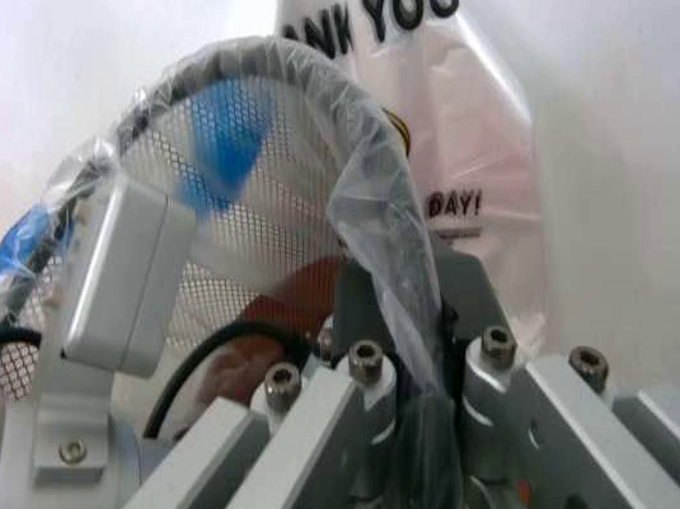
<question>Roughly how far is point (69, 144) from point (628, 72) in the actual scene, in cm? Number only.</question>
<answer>61.5</answer>
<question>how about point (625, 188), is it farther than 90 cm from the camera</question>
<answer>No</answer>
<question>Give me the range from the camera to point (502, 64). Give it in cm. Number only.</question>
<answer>31.8</answer>
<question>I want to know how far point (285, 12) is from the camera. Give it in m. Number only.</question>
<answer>0.364</answer>
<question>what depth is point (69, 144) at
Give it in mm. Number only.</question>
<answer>530</answer>
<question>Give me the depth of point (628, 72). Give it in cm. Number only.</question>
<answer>32.9</answer>
